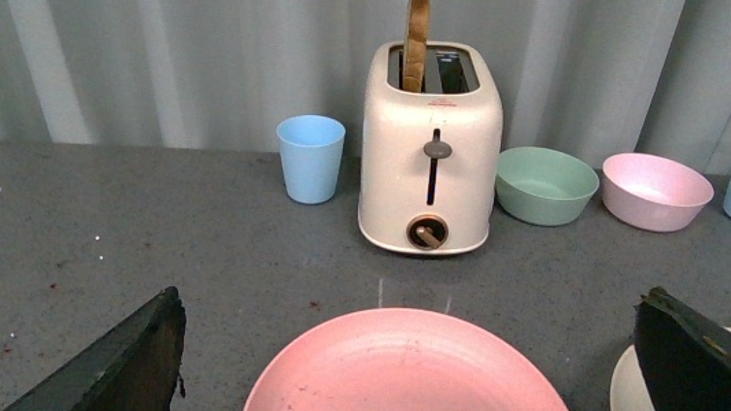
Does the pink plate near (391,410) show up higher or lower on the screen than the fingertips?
Lower.
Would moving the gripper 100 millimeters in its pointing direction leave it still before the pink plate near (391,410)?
Yep.
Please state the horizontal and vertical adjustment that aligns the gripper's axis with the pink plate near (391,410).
Right by 16 millimeters and down by 277 millimeters.
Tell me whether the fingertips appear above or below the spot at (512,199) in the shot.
Below.
